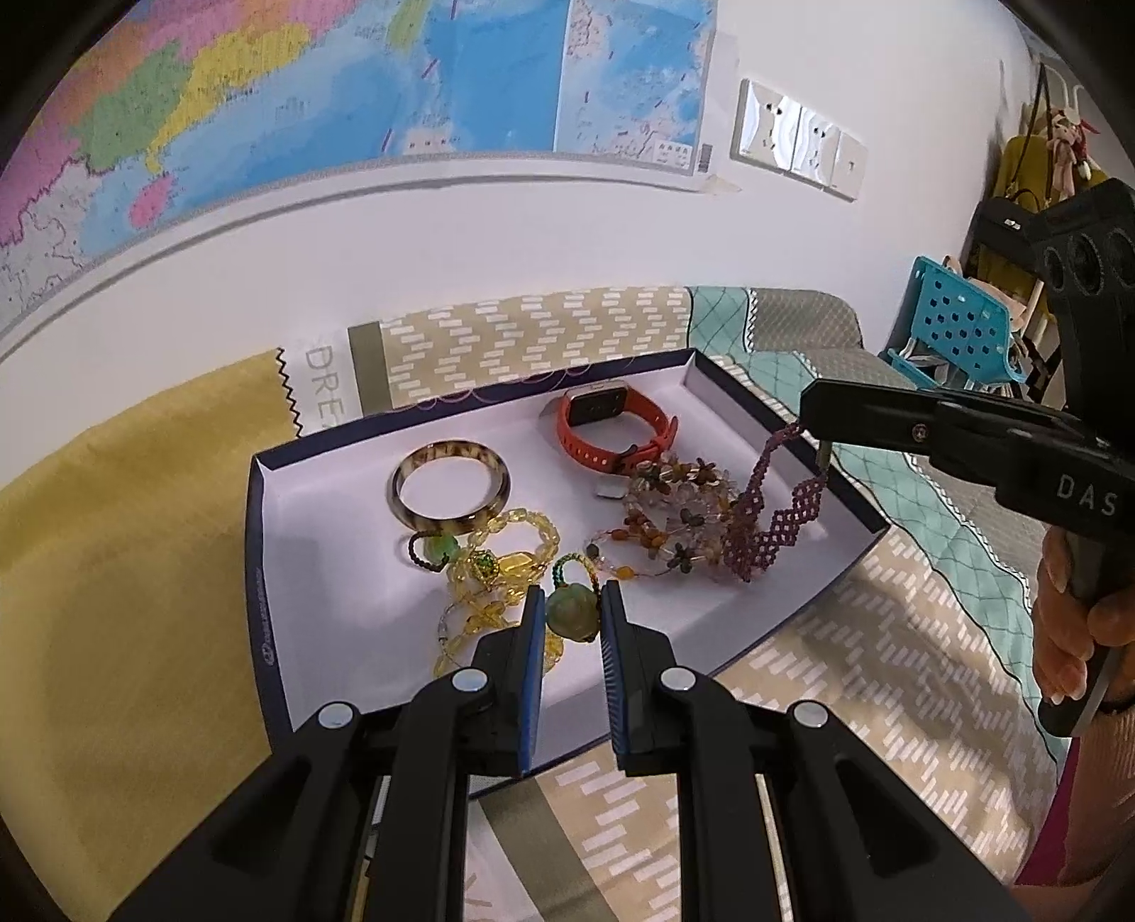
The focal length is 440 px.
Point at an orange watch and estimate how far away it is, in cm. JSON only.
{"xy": [608, 398], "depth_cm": 26.4}
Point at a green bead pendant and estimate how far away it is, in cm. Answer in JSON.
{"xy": [573, 606], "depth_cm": 12.0}
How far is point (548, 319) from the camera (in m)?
0.314
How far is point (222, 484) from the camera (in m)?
0.211
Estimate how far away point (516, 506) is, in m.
0.217
